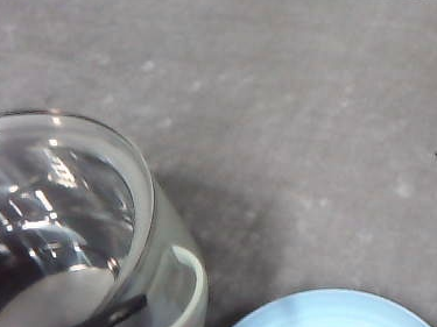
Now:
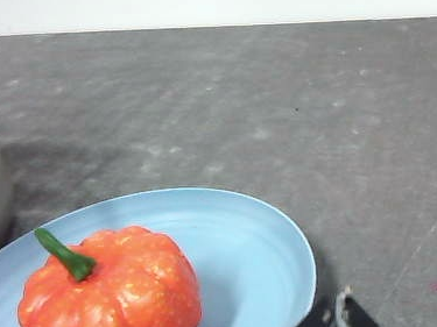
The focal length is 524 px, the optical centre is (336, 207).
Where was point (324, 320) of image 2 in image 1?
on the gripper
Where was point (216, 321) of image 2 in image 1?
out of view
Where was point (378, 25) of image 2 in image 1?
out of view
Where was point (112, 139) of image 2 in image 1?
[263, 175]
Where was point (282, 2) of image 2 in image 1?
out of view
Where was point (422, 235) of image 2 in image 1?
out of view
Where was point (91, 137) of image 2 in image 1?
[243, 170]
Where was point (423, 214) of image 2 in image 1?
out of view
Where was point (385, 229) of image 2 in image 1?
out of view
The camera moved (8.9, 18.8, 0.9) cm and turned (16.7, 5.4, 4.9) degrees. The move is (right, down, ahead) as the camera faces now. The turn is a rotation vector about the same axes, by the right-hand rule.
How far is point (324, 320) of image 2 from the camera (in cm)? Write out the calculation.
In image 1: it moves with the camera, so can't triangulate
Estimated depth ~ 11.0 cm
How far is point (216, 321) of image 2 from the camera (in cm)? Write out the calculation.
In image 1: out of view, so can't triangulate
Estimated depth ~ 28.6 cm
